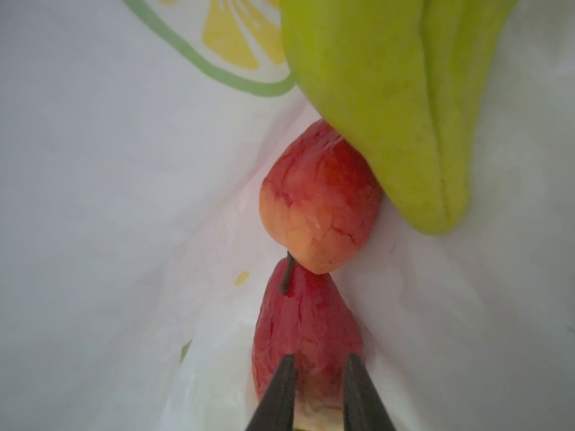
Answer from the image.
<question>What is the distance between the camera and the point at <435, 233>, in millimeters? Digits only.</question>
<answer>87</answer>
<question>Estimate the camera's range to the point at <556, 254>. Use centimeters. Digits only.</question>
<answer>6.6</answer>
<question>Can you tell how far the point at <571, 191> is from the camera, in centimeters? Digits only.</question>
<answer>6.3</answer>
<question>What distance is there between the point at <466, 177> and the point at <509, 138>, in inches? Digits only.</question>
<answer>0.6</answer>
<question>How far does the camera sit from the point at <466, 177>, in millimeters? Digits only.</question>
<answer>78</answer>
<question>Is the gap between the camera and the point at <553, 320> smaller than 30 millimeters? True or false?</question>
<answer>False.</answer>
